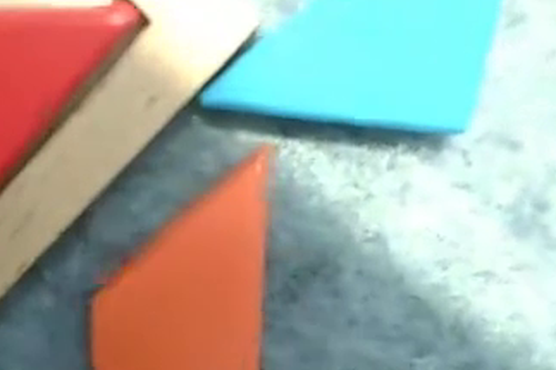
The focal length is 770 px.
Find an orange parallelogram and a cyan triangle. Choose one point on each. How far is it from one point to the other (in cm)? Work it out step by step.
Orange parallelogram: at (186, 336), depth ≈ 11.8 cm
Cyan triangle: at (403, 14), depth ≈ 9.4 cm
Gap in the image plane ≈ 4.9 cm
Depth gap = 11.8 - 9.4 = 2.4 cm
Straight-line distance = √(gap in the image plane² + depth gap²) = √(4.9² + 2.4²) = 5.5 cm
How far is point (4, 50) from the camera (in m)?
0.096
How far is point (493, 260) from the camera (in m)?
0.116
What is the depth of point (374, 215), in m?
0.114
